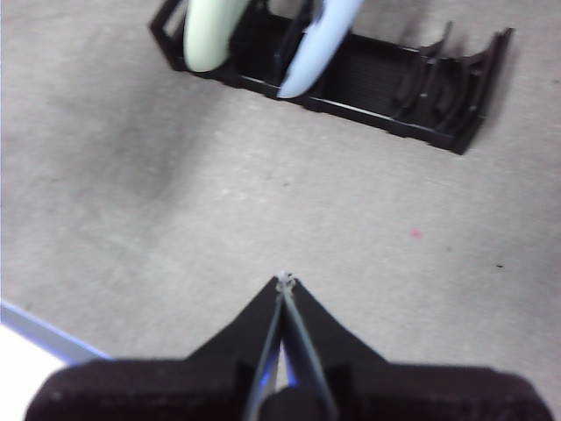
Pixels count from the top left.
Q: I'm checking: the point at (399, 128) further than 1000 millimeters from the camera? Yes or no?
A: No
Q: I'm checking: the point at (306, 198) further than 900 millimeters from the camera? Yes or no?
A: No
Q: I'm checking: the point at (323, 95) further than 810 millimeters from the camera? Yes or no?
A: No
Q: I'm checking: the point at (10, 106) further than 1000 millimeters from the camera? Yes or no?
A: No
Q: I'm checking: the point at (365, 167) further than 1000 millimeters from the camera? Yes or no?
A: No
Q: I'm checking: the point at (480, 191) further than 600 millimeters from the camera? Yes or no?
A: No
